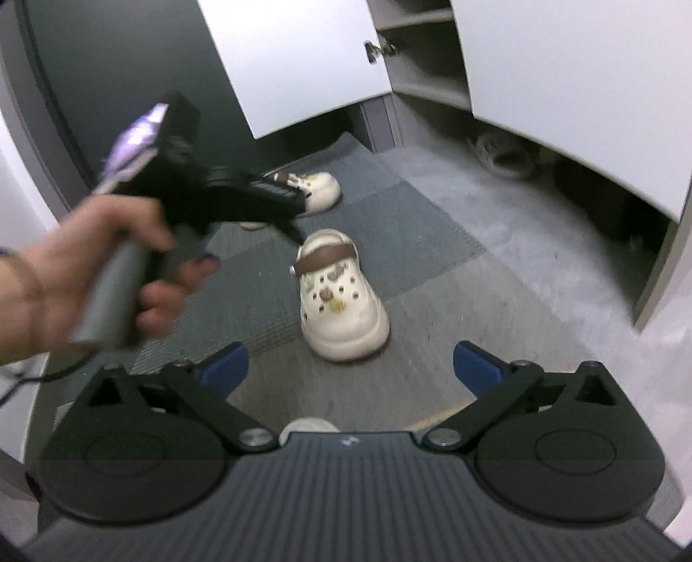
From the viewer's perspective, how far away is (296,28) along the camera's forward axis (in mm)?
630

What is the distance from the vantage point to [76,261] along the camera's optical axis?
134 millimetres

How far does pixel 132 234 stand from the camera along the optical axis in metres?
0.16

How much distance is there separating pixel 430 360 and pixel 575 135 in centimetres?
35.5

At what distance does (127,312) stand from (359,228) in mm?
529

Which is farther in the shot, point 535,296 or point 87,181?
point 87,181

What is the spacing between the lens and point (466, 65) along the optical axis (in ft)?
1.47

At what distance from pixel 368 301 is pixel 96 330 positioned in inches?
12.50

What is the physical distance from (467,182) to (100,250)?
69.7 cm

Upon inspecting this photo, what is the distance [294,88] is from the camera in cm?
72.7

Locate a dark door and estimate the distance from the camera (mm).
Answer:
[121, 78], 672 mm

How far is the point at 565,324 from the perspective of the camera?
0.36 metres

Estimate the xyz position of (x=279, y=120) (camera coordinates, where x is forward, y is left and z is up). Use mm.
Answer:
(768, 194, 400)

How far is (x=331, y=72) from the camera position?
0.72 m

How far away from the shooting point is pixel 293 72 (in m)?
0.70

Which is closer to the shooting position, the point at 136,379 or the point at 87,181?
the point at 136,379

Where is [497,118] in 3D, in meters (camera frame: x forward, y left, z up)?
(0.455, -0.239, 0.257)

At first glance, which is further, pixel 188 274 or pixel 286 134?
pixel 286 134
